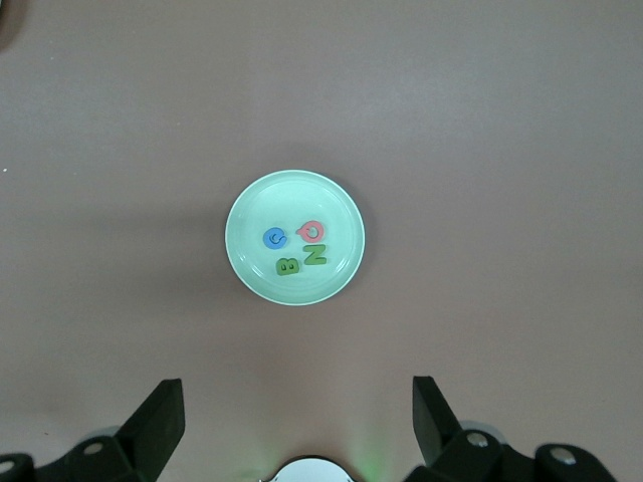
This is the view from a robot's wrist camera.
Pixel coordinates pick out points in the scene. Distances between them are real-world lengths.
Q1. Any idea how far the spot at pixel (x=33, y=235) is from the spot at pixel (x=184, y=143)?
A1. 27.6 centimetres.

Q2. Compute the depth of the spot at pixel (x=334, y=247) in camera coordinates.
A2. 57.5 centimetres.

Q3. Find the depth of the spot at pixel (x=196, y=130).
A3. 54.5 centimetres.

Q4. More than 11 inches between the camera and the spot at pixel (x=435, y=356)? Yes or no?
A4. Yes.

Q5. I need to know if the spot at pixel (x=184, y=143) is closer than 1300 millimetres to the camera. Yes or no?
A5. Yes.

